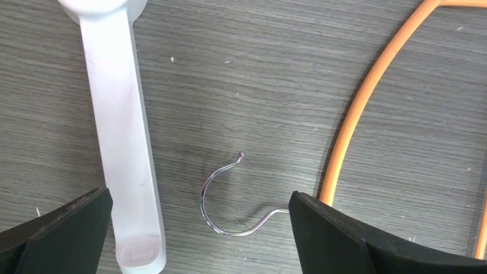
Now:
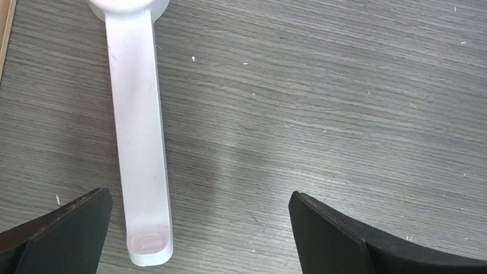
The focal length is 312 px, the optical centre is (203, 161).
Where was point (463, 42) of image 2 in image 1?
[460, 28]
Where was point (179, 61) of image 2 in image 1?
[158, 63]
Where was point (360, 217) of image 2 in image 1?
[358, 219]
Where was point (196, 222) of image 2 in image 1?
[183, 231]
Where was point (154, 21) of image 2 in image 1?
[131, 23]
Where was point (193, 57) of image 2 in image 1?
[172, 58]
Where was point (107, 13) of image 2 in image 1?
[81, 16]
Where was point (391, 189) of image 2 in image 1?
[389, 188]
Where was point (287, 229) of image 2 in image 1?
[280, 235]
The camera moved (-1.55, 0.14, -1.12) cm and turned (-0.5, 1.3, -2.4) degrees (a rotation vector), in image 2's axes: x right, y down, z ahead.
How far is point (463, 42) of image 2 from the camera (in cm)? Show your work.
Same point in image 1: (460, 28)
Lens distortion: small
With the camera's turn undone = (460, 28) rotated by (0.5, -1.3, 2.4) degrees = (454, 38)
Parallax in x = 454 - 463 = -9 px, too small to triangulate
Estimated depth: about 22.2 cm
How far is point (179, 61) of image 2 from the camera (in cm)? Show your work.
Same point in image 1: (158, 63)
Lens distortion: small
With the camera's turn undone = (158, 63) rotated by (0.5, -1.3, 2.4) degrees = (155, 58)
Parallax in x = 155 - 179 = -24 px
Pixels from centre = 155 - 203 = -48 px
Depth = (focal length * move right - pixels from centre * move ahead) / parallax = (312 * (-1.55) - (-48) * (-1.12)) / (-24) = (-483.6 - 53.76) / (-24) = -537.36 / (-24) = 22.4 cm
